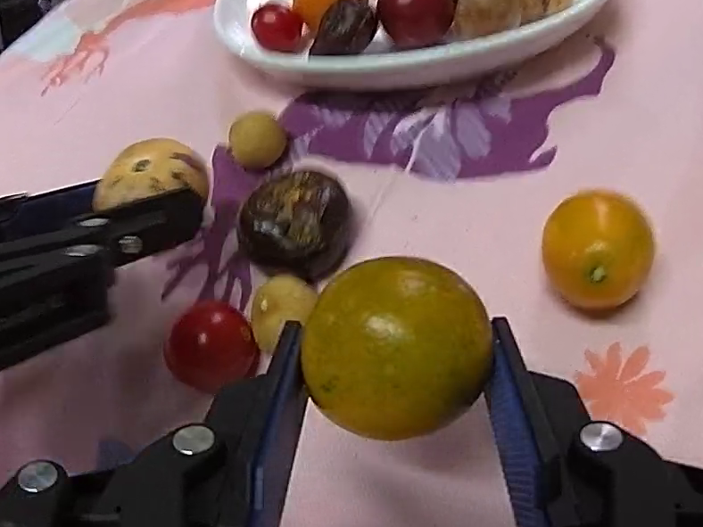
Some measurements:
Operator: Printed on a clear overhead transparency and flipped over, which side of the orange fruit @ column 596, row 250 would the greenish-yellow citrus @ column 395, row 348 show up on, right or left?
Robot: right
Operator: If the orange fruit @ column 596, row 250 slides left in the image, does the sideways gap between it and the greenish-yellow citrus @ column 395, row 348 get smaller?
Robot: yes
Operator: Which would a tape measure from the camera show a bigger reading for, the red fruit @ column 212, row 346 or the greenish-yellow citrus @ column 395, row 348?
Robot: the red fruit
Operator: If the dark brown fruit @ column 293, row 223 and the greenish-yellow citrus @ column 395, row 348 were slid sideways until both sat on one line of sight from the camera, which would be hidden behind the other, the dark brown fruit @ column 293, row 223 or the greenish-yellow citrus @ column 395, row 348?
Robot: the dark brown fruit
